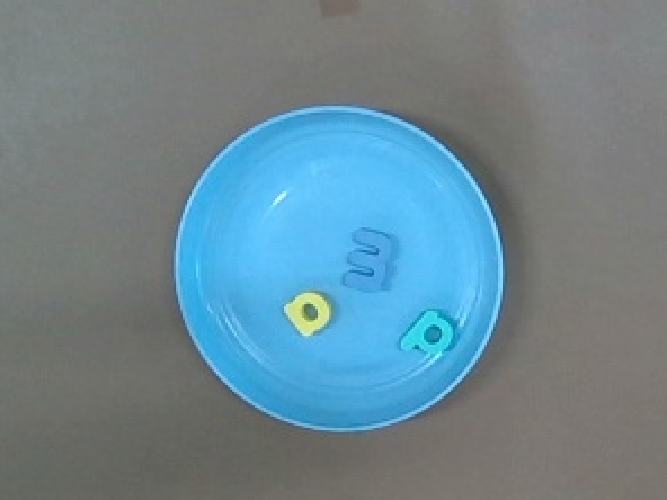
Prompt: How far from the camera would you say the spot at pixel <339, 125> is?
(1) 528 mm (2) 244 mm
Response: 1

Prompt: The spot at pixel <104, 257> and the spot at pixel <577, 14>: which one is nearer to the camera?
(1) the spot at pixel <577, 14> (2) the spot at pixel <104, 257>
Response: 1

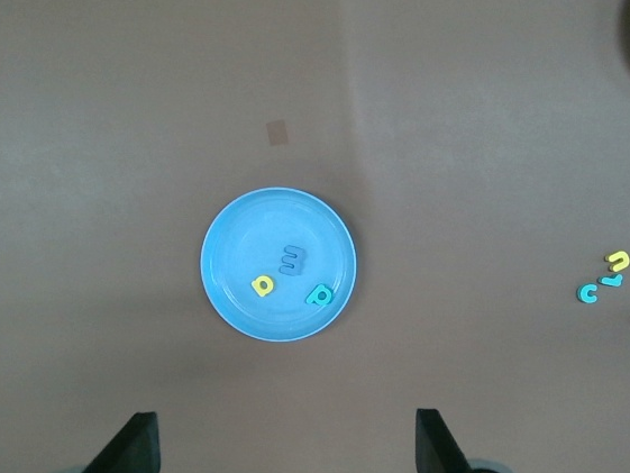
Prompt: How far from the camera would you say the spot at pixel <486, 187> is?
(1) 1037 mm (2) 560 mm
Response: 2

